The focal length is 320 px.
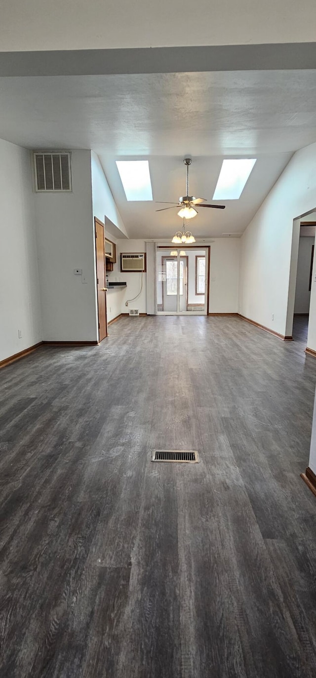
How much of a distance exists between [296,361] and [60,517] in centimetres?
390

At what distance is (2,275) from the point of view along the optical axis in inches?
172

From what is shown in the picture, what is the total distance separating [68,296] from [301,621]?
5171 mm

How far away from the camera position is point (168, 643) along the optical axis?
1043 millimetres

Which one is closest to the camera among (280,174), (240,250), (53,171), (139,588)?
(139,588)

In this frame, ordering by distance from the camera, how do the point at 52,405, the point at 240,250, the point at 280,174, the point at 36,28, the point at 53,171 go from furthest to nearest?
1. the point at 240,250
2. the point at 280,174
3. the point at 53,171
4. the point at 52,405
5. the point at 36,28

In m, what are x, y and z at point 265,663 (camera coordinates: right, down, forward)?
(0.33, 0.99, 0.99)

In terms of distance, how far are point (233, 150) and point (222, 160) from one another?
933mm

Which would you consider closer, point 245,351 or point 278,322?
point 245,351

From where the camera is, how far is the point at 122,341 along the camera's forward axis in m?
5.98

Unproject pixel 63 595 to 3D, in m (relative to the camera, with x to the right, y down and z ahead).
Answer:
(-0.35, 0.95, 1.20)

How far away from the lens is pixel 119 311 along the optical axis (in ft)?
31.5

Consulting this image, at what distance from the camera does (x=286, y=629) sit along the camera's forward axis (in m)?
1.08

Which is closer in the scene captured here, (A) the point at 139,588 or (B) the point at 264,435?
(A) the point at 139,588

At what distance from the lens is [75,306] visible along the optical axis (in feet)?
18.3

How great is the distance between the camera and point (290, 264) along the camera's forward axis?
5.61 metres

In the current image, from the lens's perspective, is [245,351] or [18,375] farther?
[245,351]

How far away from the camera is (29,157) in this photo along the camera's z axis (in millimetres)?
5086

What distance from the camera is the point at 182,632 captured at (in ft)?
3.52

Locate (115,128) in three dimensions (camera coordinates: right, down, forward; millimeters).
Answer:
(-552, -2720, 4191)

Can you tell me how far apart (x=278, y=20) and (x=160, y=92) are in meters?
2.01

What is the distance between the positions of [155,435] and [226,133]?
4185 mm

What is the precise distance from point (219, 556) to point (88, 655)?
0.60 m
